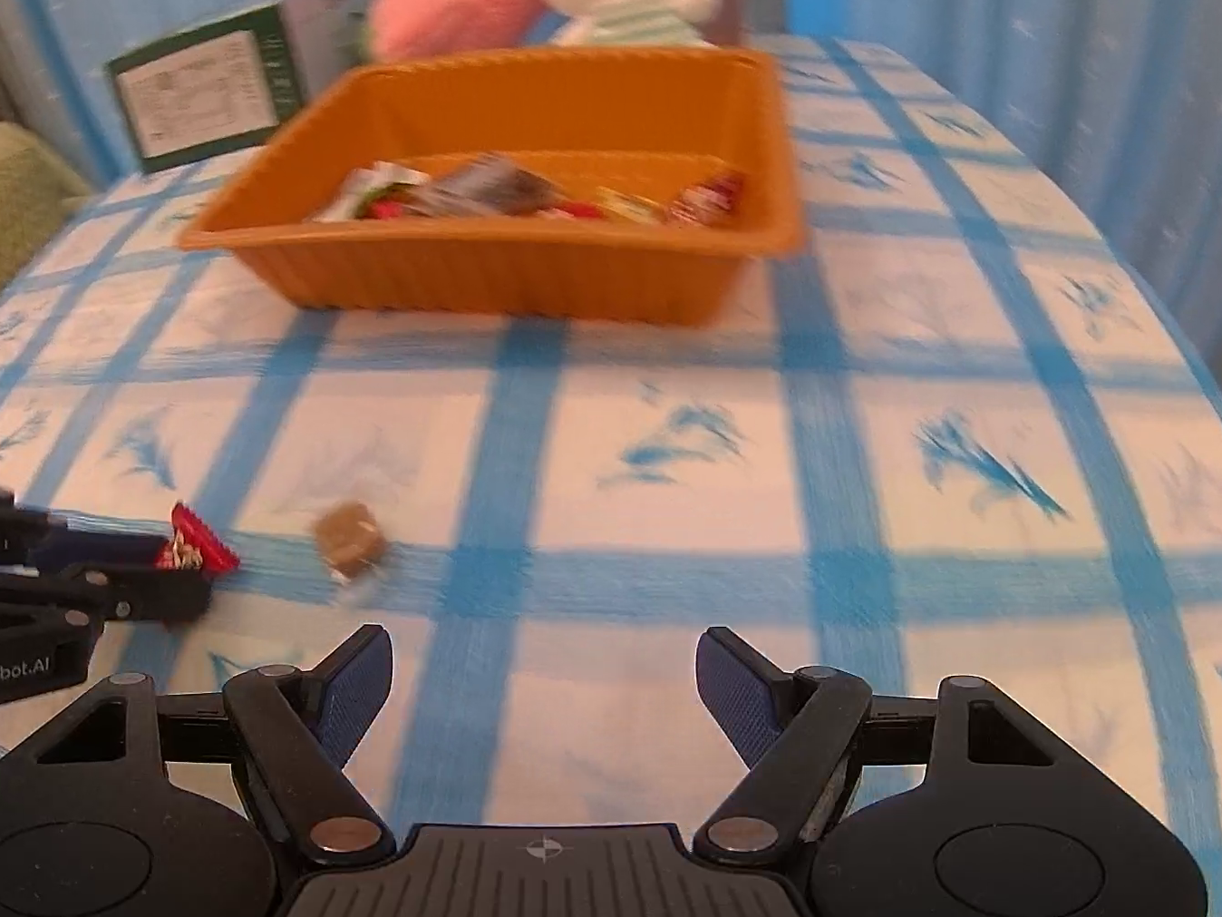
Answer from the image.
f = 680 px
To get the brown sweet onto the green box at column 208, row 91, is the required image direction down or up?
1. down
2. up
2. up
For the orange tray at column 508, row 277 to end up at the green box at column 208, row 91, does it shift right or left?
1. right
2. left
2. left
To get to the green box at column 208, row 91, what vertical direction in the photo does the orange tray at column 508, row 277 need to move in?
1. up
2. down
1. up
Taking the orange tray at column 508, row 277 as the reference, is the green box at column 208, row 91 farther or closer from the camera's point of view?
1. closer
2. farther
2. farther
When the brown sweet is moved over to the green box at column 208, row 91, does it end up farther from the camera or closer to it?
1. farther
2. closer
1. farther
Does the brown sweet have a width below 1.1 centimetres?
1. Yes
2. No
2. No
